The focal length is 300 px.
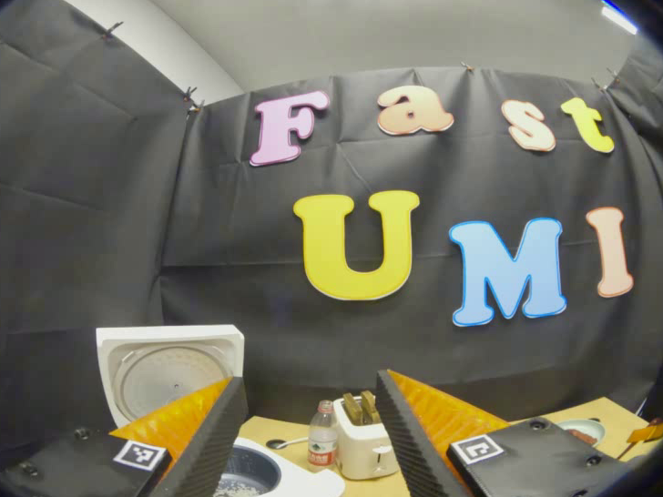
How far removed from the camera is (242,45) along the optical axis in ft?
6.651

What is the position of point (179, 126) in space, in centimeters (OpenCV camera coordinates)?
(-68.2, -63.9, 109.1)

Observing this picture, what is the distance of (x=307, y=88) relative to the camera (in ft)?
3.352

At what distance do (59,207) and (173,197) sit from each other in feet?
1.694

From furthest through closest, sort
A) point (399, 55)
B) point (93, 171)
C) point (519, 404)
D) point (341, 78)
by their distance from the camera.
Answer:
point (399, 55), point (341, 78), point (93, 171), point (519, 404)

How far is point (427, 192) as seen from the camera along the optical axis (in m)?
0.790

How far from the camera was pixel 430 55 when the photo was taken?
1964 millimetres

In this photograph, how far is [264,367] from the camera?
77.3cm

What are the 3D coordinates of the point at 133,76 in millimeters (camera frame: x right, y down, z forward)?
(-777, -803, 764)

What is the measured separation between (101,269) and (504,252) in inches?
46.33

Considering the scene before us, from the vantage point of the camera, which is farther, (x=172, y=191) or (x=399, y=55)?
(x=399, y=55)

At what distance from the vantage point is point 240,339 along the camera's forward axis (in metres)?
0.462

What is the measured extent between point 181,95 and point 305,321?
1.297m

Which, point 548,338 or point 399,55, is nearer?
point 548,338

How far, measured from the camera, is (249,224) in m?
0.889

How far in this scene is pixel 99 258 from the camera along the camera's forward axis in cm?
67.7

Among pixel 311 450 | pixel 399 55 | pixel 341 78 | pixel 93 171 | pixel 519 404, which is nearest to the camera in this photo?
pixel 311 450

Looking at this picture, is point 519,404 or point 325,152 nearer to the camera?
point 519,404

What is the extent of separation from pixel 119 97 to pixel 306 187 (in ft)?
2.714

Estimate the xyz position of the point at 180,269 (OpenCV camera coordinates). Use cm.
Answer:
(-52.2, 8.5, 90.9)

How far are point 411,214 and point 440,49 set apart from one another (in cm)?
232.0

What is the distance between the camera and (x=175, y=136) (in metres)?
1.062

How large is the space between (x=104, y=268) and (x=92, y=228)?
5.89 inches
